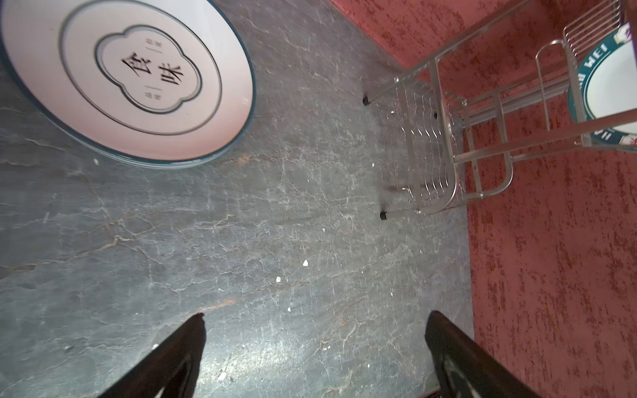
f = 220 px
- tool tip to the plate located at (138, 75): 279 millimeters
